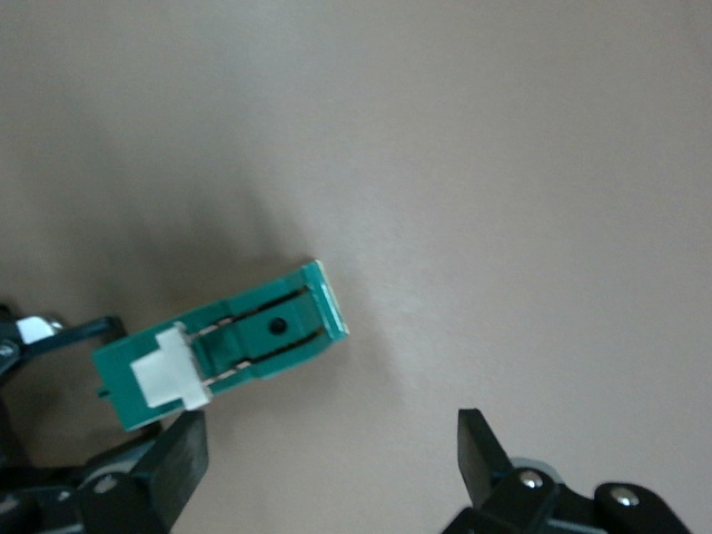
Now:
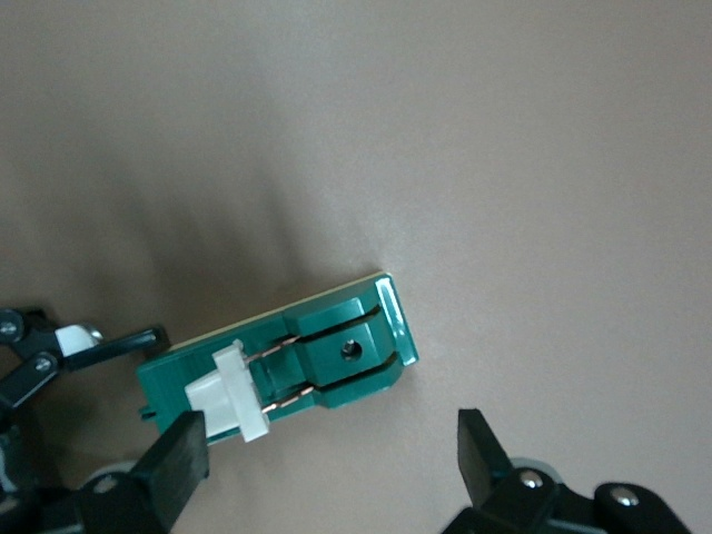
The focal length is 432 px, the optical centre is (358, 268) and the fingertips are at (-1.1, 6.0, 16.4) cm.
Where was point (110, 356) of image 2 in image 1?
[69, 342]
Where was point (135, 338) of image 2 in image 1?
[91, 326]
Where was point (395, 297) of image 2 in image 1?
[324, 281]
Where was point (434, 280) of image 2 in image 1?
[363, 267]
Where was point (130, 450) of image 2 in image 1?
[93, 429]
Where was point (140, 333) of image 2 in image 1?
[96, 321]
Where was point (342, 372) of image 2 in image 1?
[270, 346]
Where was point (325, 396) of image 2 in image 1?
[257, 368]
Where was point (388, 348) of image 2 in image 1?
[313, 324]
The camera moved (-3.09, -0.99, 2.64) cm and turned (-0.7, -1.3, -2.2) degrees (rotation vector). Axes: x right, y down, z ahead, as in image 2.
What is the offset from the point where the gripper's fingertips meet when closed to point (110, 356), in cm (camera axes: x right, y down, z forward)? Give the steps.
Same point in image 1: (69, 342)
Lens distortion: small
Without the rotation = (69, 342) rotated by (0.7, 1.3, 2.2) degrees = (81, 325)
Parallax in y = 325 - 356 = -31 px
Pixels from centre = 325 - 268 = 57 px
Depth = (focal length * move down - pixels from centre * move ahead) / parallax = (432 * (-0.99) - 57 * 2.64) / (-31) = (-427.68 - 150.48) / (-31) = -578.16 / (-31) = 18.7 cm
Right of the camera = (x - centre x) * depth / focal length = (110 - 358) * 18.7 / 432 = -10.7 cm
Down from the camera = (y - centre y) * depth / focal length = (356 - 268) * 18.7 / 432 = 3.8 cm
Offset = (right, down, depth) - fingertips = (-10.7, 3.8, 18.7) - (-1.1, 6.0, 16.4) = (-9.6, -2.2, 2.3) cm
Between the fingers? no
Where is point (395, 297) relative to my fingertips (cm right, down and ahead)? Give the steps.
Same point in image 1: (324, 281)
Lens distortion: small
Without the rotation = (324, 281) rotated by (0.7, 1.3, 2.2) degrees = (333, 275)
Parallax in x = 333 - 395 = -62 px
Pixels from centre = 333 - 358 = -25 px
Depth = (focal length * move right - pixels from centre * move ahead) / parallax = (432 * (-3.09) - (-25) * 2.64) / (-62) = (-1334.88 - (-66)) / (-62) = -1268.88 / (-62) = 20.5 cm
Right of the camera = (x - centre x) * depth / focal length = (395 - 358) * 20.5 / 432 = 1.8 cm
Down from the camera = (y - centre y) * depth / focal length = (297 - 268) * 20.5 / 432 = 1.4 cm
Offset = (right, down, depth) - fingertips = (1.8, 1.4, 20.5) - (-1.1, 6.0, 16.4) = (2.9, -4.6, 4.1) cm
Between the fingers? no
